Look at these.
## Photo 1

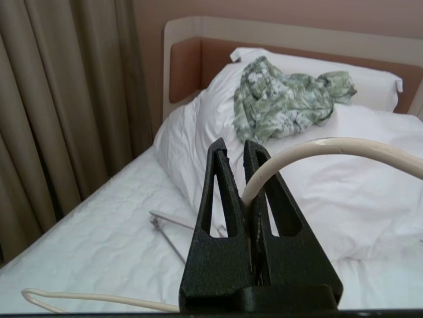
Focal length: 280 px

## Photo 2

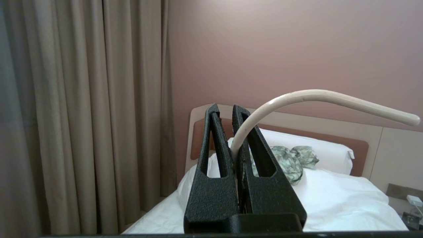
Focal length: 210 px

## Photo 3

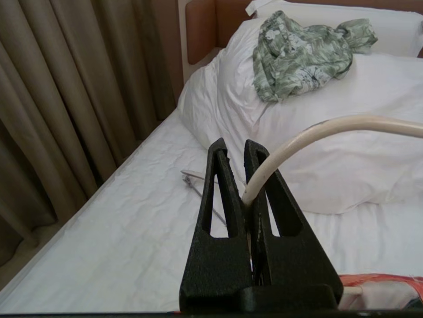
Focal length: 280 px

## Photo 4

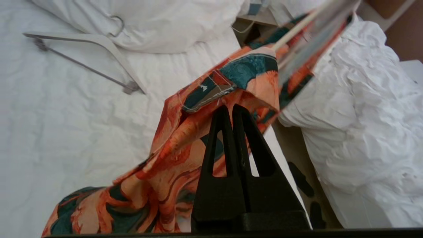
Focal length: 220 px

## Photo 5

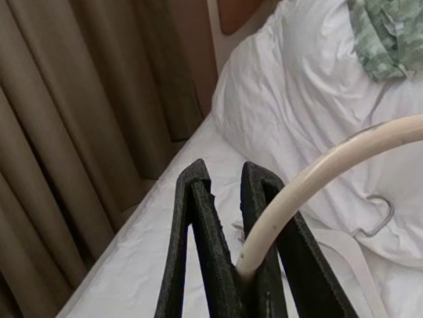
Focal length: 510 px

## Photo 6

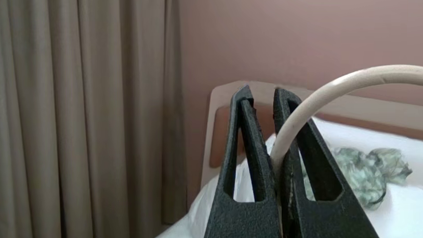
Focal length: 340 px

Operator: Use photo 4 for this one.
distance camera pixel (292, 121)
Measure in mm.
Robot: 1342 mm
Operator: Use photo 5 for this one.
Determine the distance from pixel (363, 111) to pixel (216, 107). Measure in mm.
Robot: 485 mm
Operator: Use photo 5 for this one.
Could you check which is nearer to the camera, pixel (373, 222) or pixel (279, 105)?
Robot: Pixel (373, 222)
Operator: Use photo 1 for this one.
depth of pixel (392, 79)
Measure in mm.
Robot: 1257 mm
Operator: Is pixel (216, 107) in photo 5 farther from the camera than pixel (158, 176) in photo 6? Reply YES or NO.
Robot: NO
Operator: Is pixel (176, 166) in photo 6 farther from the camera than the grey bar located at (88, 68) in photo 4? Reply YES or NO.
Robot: YES
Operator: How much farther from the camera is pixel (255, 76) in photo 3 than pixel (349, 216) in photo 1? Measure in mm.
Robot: 126 mm
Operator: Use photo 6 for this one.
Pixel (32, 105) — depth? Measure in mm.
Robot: 1498 mm
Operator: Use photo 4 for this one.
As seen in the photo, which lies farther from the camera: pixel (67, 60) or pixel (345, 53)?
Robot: Pixel (345, 53)
